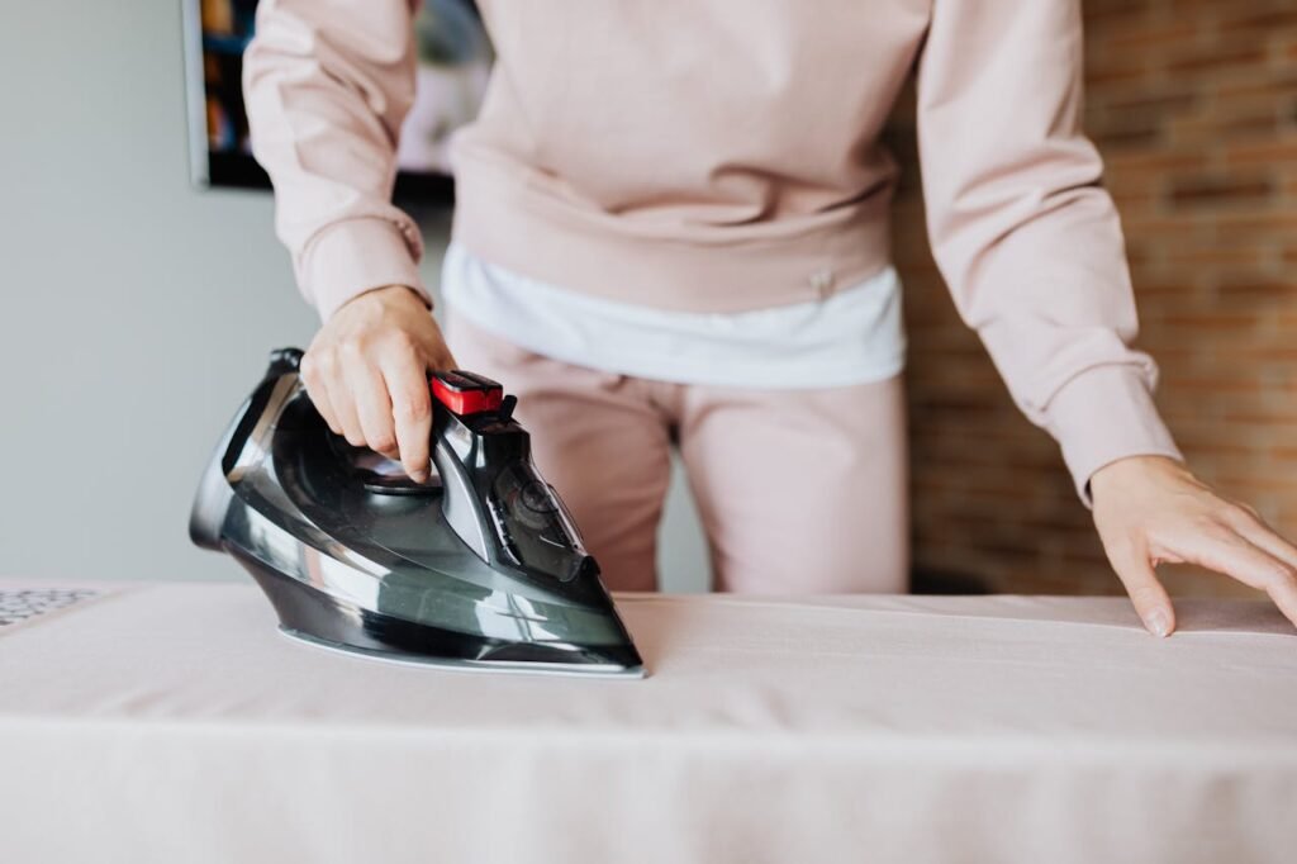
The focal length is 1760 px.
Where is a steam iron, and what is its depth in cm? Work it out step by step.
Location: (412, 536)
Endpoints: (213, 457), (637, 653)
Apparent size = √((637 - 213)² + (653 - 457)²) = 467 px
Real size ≈ 27.1 cm
Depth = focal length × real size / apparent size = 1760 × 27.1 / 467 = 102.1 cm
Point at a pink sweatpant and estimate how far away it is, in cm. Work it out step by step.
Location: (735, 460)
Endpoints: (457, 362), (906, 526)
Apparent size = √((906 - 457)² + (526 - 362)²) = 478 px
Real size ≈ 37.8 cm
Depth = focal length × real size / apparent size = 1760 × 37.8 / 478 = 139.2 cm
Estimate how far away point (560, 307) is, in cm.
135.1
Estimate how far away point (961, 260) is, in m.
1.308
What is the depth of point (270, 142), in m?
1.239
